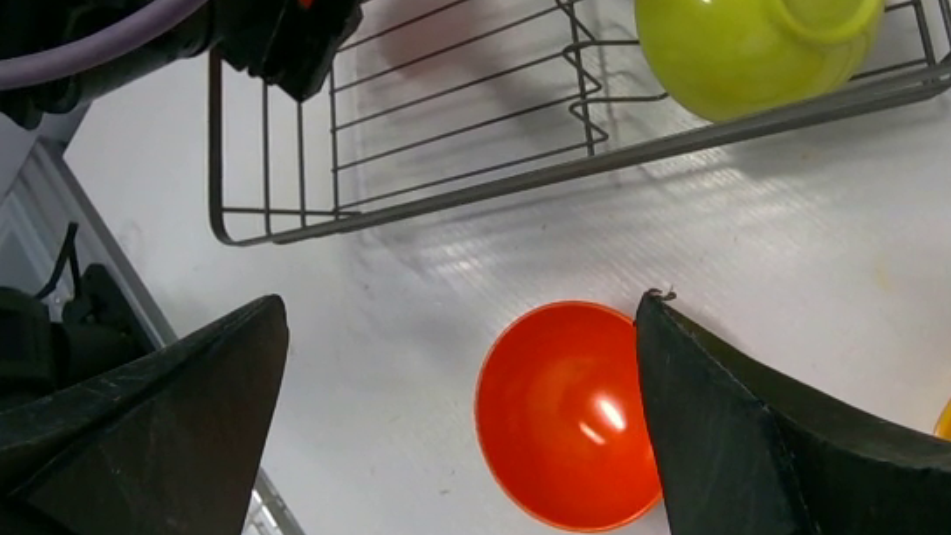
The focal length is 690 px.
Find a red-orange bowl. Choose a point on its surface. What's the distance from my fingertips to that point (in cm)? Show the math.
Where the fingertips would meet: at (458, 315), depth ≈ 14.9 cm
Red-orange bowl: at (570, 415), depth ≈ 37.9 cm
Forward = object depth − fingertip depth = 37.9 − 14.9 = 23.0 cm
Right of the fingertips ≈ 5.4 cm
Down from the fingertips ≈ 8.4 cm
Total distance = √(forward² + right² + down²) = √(23.0² + 5.4² + 8.4²) = 25.1 cm
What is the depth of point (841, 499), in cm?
6.2
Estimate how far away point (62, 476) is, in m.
0.072
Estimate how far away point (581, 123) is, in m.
0.421
